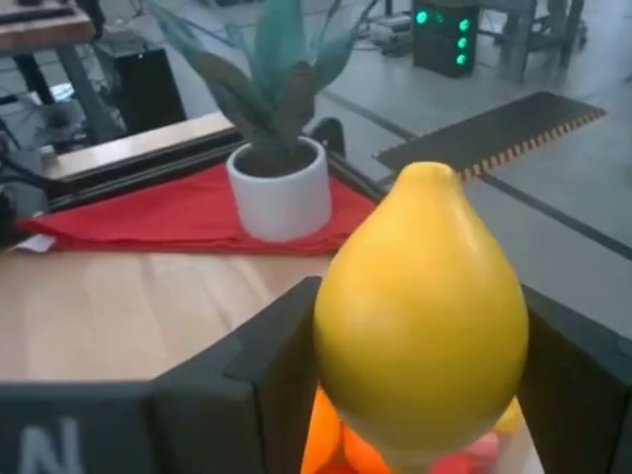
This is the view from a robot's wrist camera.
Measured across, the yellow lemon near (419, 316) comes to 4.2 centimeters.
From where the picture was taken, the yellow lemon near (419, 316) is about 7.4 centimeters away.
